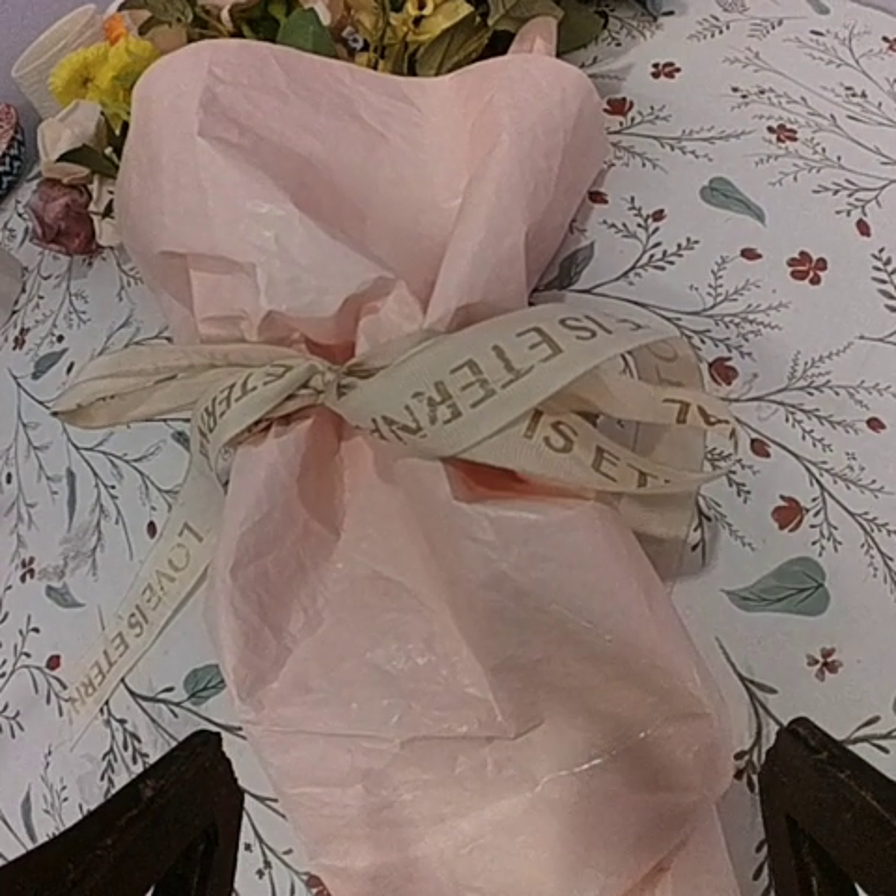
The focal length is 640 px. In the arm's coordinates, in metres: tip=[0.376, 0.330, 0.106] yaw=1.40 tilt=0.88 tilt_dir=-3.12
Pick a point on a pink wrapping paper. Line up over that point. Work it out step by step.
Pink wrapping paper: at (475, 695)
Spot straight below the gripper: (552, 747)
Error right in the image ~ -0.019 m
Error up in the image ~ 0.014 m
Image right, in the arm's axes = (cos(yaw), sin(yaw)) = (cos(1.40), sin(1.40)) = (0.170, 0.985)
Image up, in the arm's axes = (-sin(yaw), cos(yaw)) = (-0.985, 0.170)
Move = error right * image right + error up * image up = -0.019 * (0.170, 0.985) + 0.014 * (-0.985, 0.170) = (-0.017, -0.016) m
New position = tip + move = (0.376, 0.330) + (-0.017, -0.016) = (0.359, 0.314) m
Distance to move = sqrt((-0.017)**2 + (-0.016)**2) = 0.023 m
Already lined up (within 0.02 m)? 0.023 >= 0.02, so no
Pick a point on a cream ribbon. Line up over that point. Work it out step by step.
Cream ribbon: at (508, 392)
Spot straight below the gripper: (552, 747)
Error right in the image ~ 0.000 m
Error up in the image ~ 0.077 m
Image right, in the arm's axes = (cos(yaw), sin(yaw)) = (cos(1.40), sin(1.40)) = (0.170, 0.985)
Image up, in the arm's axes = (-sin(yaw), cos(yaw)) = (-0.985, 0.170)
Move = error right * image right + error up * image up = 0.000 * (0.170, 0.985) + 0.077 * (-0.985, 0.170) = (-0.076, 0.013) m
New position = tip + move = (0.376, 0.330) + (-0.076, 0.013) = (0.300, 0.343) m
Distance to move = sqrt((-0.076)**2 + 0.013**2) = 0.077 m
Already lined up (within 0.02 m)? 0.077 >= 0.02, so no
